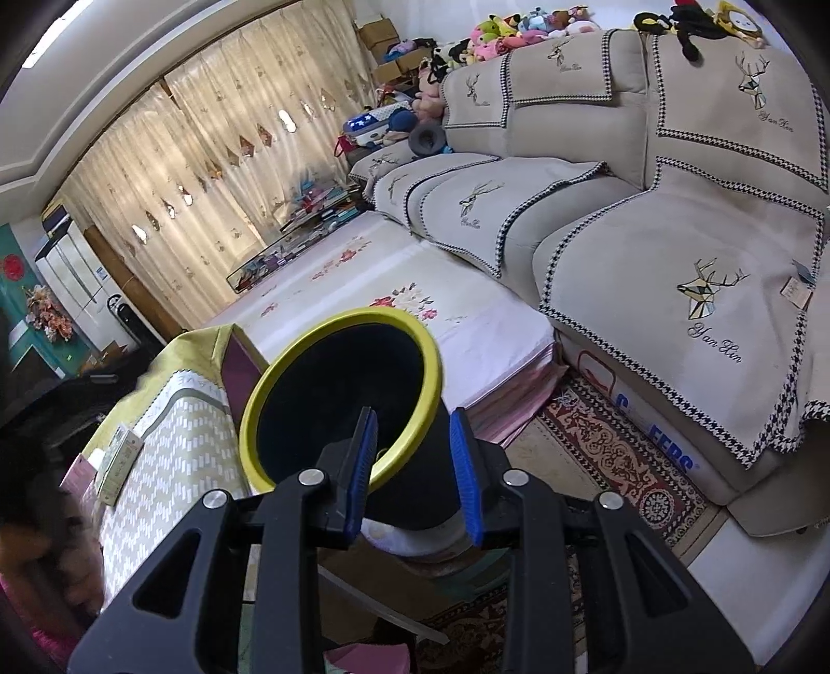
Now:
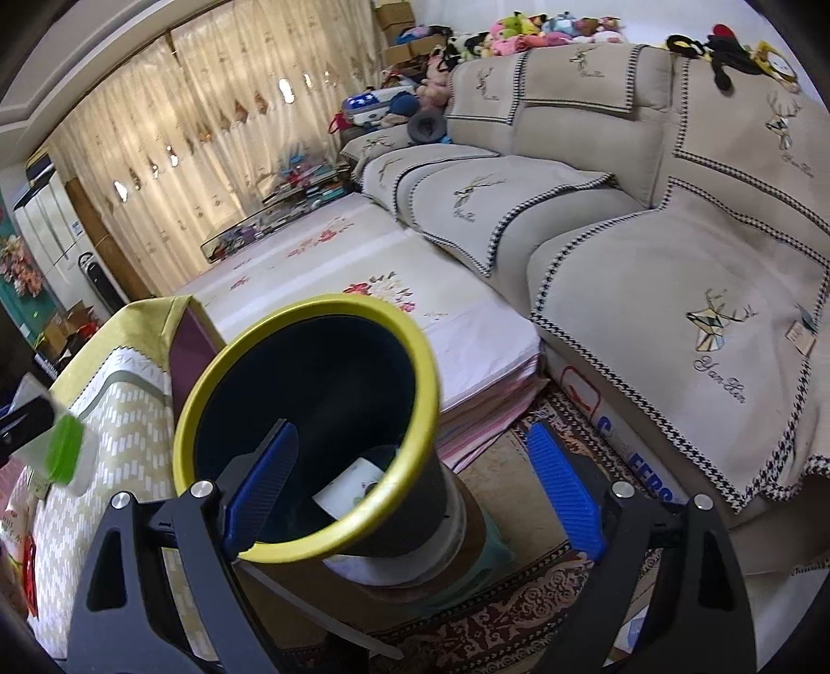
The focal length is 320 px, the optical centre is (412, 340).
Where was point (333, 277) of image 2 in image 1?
[358, 294]
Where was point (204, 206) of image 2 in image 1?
[224, 240]
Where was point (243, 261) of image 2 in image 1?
[269, 288]
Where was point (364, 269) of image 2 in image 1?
[386, 284]
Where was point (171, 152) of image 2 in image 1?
[184, 191]
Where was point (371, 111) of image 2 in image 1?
[371, 131]
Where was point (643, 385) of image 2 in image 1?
[645, 358]
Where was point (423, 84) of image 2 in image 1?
[417, 97]
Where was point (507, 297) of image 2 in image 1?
[519, 293]
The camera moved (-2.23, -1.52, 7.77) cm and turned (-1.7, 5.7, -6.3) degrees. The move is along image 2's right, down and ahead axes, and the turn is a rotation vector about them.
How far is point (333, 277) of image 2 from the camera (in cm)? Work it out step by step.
In image 1: (358, 294)
Lens distortion: small
With the camera's turn undone = (358, 294) rotated by (1.7, -5.7, 6.3) degrees = (330, 276)
Shift in x = 330 - 333 = -3 px, too small to triangulate
Depth by eye ≈ 136.8 cm
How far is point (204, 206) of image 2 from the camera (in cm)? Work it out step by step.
In image 1: (224, 240)
Lens distortion: too large to triangulate
Depth by eye ≈ 223.0 cm
